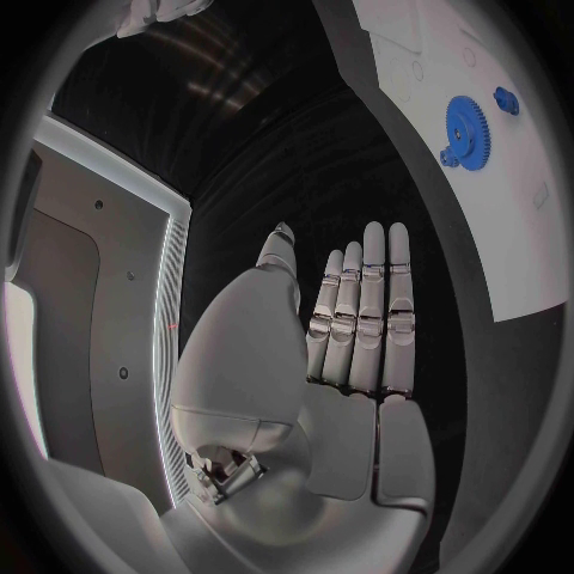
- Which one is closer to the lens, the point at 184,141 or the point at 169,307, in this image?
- the point at 184,141
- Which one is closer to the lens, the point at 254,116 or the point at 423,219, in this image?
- the point at 423,219
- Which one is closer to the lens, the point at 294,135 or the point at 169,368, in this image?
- the point at 294,135
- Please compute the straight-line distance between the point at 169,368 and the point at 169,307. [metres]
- about 0.400 meters
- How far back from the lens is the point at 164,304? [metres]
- about 1.093 meters
